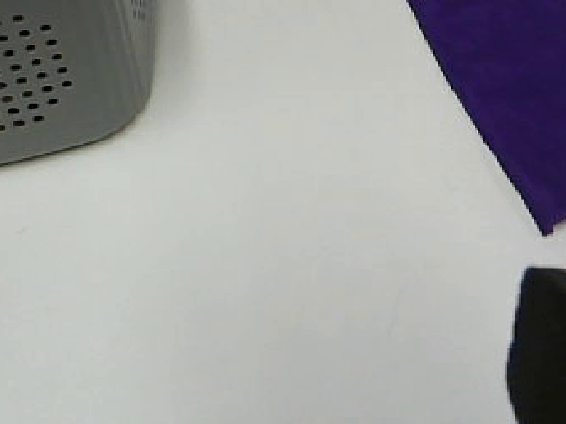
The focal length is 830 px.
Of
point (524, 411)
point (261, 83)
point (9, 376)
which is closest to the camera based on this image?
point (524, 411)

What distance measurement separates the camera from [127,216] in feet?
1.423

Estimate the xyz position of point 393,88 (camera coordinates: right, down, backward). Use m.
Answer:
(0.063, -0.070, -0.472)

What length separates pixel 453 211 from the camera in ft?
1.395

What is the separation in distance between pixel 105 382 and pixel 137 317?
0.034 meters

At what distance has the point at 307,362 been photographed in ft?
1.257

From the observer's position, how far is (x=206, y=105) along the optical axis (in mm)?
474

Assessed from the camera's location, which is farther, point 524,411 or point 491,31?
point 491,31

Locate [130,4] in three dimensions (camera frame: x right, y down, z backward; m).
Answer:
(-0.081, -0.110, -0.428)

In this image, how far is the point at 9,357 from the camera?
39.3 centimetres

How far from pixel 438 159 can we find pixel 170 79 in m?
0.163

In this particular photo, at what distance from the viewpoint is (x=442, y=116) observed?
0.460m

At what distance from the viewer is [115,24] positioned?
0.405 meters

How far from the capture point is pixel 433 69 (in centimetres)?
47.9

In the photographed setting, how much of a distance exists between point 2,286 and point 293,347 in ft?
0.486

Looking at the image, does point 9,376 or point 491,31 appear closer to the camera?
point 9,376

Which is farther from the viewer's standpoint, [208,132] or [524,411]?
[208,132]

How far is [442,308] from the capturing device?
0.396m

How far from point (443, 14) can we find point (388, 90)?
0.072 m

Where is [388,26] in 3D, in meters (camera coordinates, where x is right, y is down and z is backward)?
(0.064, -0.113, -0.502)

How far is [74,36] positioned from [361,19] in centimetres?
19.3

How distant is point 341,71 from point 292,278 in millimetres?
139

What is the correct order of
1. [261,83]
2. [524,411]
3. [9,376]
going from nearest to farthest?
[524,411]
[9,376]
[261,83]
